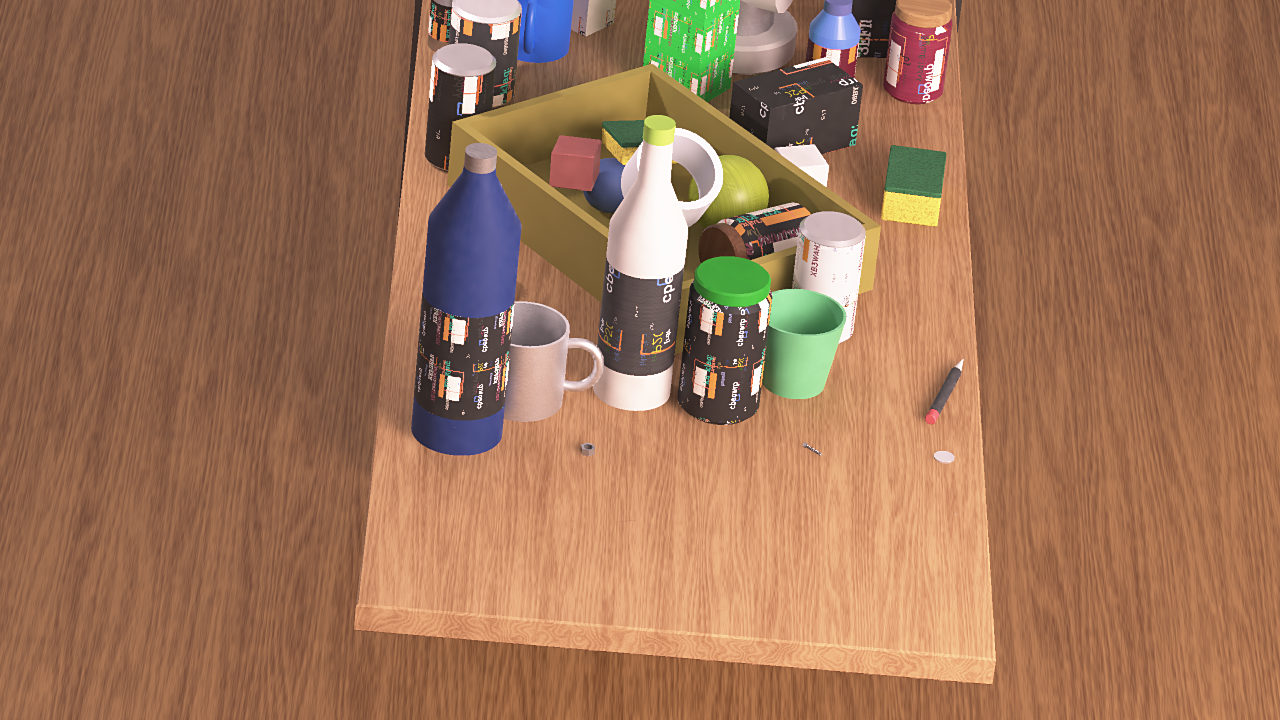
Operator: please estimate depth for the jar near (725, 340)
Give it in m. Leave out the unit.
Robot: 5.41
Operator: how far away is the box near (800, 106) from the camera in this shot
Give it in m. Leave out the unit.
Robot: 5.88
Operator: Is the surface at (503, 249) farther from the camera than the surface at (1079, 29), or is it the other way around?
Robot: surface at (1079, 29)
